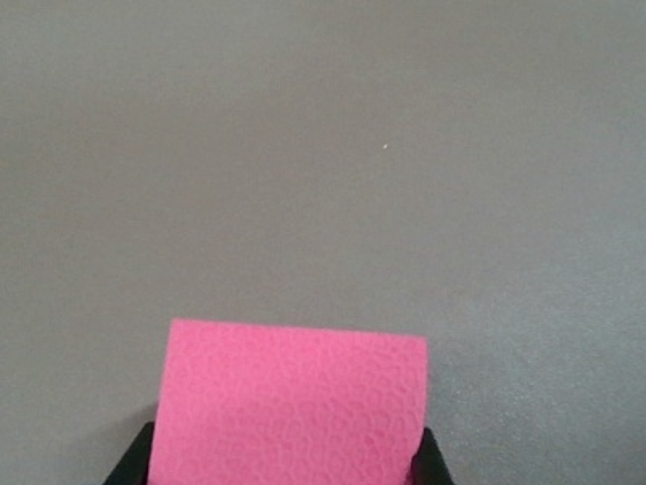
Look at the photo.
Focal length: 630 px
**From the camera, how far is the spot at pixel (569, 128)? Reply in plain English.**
The camera depth at the spot at pixel (569, 128) is 25.7 cm.

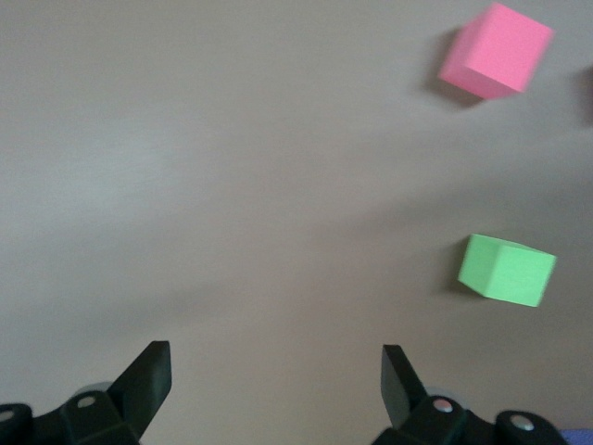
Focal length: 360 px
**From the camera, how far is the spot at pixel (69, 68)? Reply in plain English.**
The camera depth at the spot at pixel (69, 68) is 37.6 cm.

